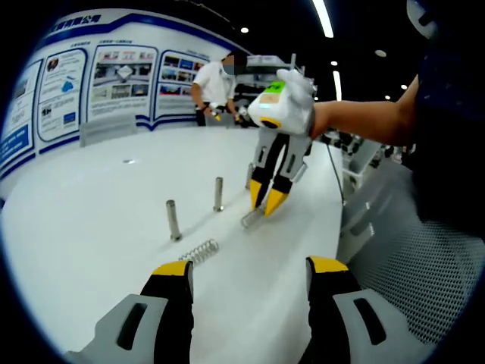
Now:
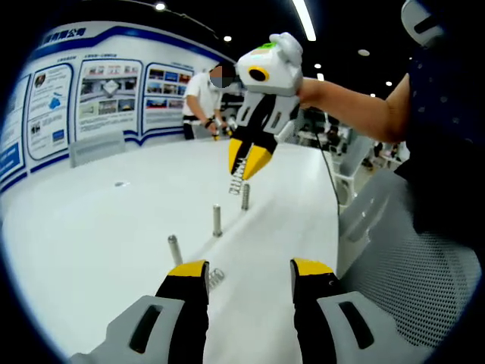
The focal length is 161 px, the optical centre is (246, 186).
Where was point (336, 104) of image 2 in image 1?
moved
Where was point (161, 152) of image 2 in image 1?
[172, 136]
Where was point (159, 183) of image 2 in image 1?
[167, 162]
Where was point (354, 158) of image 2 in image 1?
[364, 157]
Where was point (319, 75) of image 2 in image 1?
[335, 73]
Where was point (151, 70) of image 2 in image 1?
[167, 58]
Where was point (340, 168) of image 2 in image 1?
[349, 165]
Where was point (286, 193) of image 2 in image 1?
hidden
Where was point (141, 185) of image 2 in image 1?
[148, 163]
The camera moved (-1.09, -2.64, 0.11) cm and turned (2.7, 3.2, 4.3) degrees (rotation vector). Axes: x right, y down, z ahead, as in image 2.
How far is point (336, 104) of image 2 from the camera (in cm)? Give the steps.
Match in image 1: it moved, so can't triangulate
Depth ≈ 22.6 cm
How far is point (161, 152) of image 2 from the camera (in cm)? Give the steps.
Match in image 1: (172, 136)
Lens distortion: too large to triangulate
Depth ≈ 82.0 cm
